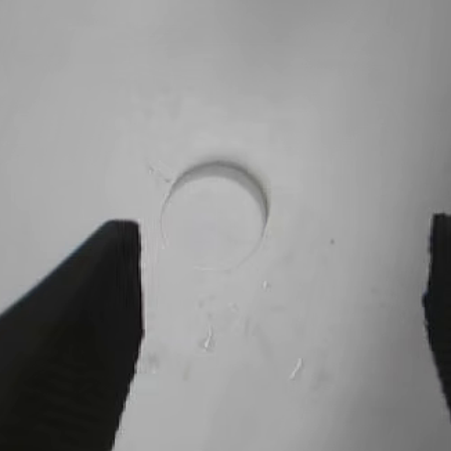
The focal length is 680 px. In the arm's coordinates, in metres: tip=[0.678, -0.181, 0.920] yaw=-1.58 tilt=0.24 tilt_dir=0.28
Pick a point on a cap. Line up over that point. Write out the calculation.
Cap: at (215, 215)
Spot straight below the gripper: (305, 126)
Offset right in the picture: about -0.034 m
Offset up in the picture: about -0.034 m
Picture right, in the arm's axes = (cos(yaw), sin(yaw)) = (cos(-1.58), sin(-1.58)) = (-0.009, -1.000)
Picture up, in the arm's axes = (-sin(yaw), cos(yaw)) = (1.000, -0.009)
Move = offset right * picture right + offset up * picture up = -0.034 * (-0.009, -1.000) + (-0.034) * (1.000, -0.009) = (-0.034, 0.034) m
Target = tip + move = (0.678, -0.181) + (-0.034, 0.034) = (0.644, -0.147) m
Distance to move = sqrt((-0.034)^2 + 0.034^2) = 0.048 m
Lined up before the move (within 0.02 m)? 0.048 >= 0.02, so no
